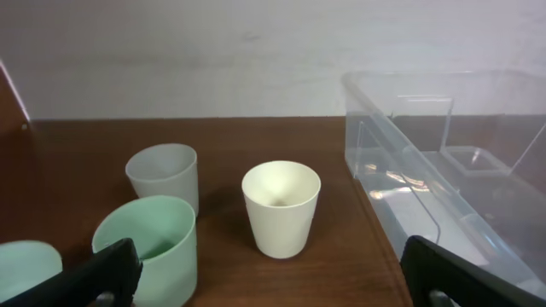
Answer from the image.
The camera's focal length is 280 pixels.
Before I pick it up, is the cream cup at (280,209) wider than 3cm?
Yes.

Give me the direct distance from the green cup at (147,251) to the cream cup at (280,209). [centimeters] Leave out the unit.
14.1

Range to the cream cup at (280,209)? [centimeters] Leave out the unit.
24.2

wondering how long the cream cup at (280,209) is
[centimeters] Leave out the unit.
10.0

